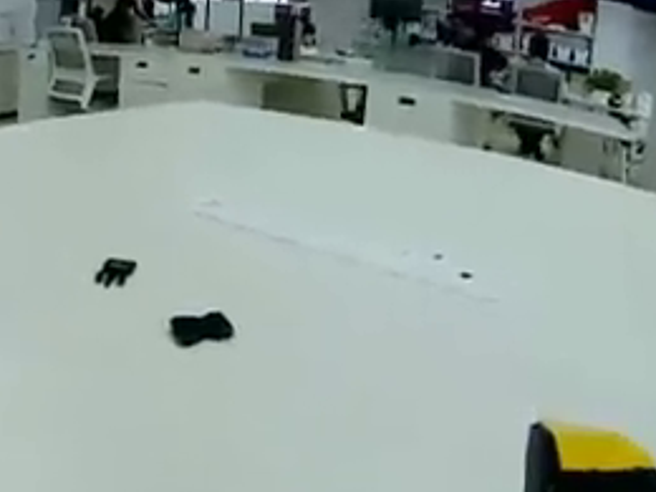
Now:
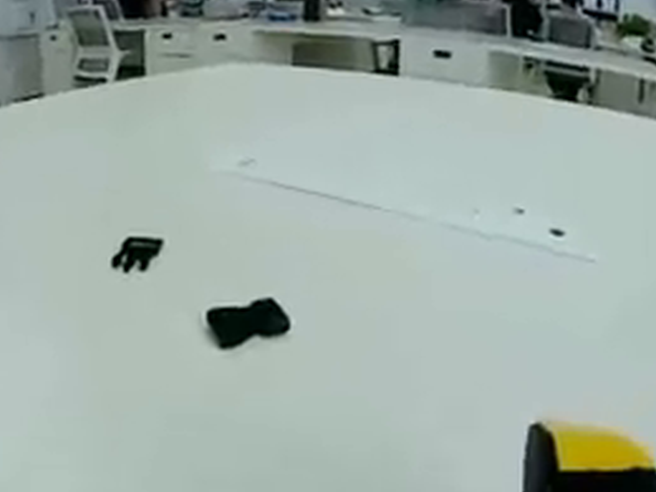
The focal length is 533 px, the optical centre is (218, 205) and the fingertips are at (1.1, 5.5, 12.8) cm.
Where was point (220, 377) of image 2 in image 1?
[183, 385]
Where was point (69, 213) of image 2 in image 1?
[50, 233]
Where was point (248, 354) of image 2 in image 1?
[205, 359]
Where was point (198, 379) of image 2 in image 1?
[162, 387]
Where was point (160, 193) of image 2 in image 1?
[132, 220]
